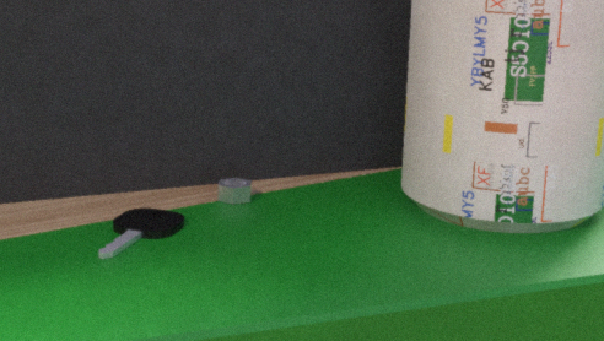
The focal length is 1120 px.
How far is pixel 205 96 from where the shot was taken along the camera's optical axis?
45.0cm

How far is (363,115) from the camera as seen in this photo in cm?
48.2

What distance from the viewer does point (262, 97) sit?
460 millimetres

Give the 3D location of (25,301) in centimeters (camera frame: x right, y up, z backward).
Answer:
(-8.5, -4.0, -34.0)

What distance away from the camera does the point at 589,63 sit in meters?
0.400

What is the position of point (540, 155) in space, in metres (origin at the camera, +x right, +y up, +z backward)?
(0.084, 0.006, -0.403)

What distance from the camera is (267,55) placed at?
45.6 cm

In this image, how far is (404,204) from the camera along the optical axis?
1.463ft

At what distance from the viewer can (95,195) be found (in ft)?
1.450

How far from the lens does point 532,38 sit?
39.1cm

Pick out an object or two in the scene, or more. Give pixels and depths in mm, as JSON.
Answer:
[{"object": "key", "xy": [141, 227], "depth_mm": 400}, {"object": "jar", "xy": [517, 36], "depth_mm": 391}, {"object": "nut", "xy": [235, 190], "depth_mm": 435}]
